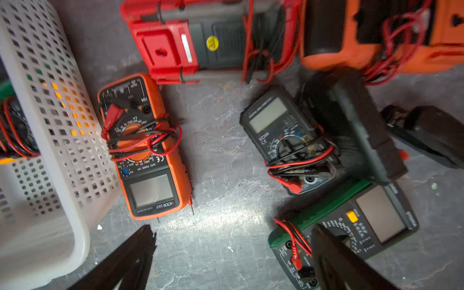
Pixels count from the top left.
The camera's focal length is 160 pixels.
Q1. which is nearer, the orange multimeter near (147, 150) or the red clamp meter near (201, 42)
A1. red clamp meter

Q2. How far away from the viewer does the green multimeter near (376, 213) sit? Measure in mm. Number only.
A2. 196

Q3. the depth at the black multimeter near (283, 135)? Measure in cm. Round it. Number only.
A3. 18

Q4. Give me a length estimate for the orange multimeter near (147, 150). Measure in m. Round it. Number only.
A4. 0.17

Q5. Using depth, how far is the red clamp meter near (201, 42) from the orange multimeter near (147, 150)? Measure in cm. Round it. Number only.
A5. 13

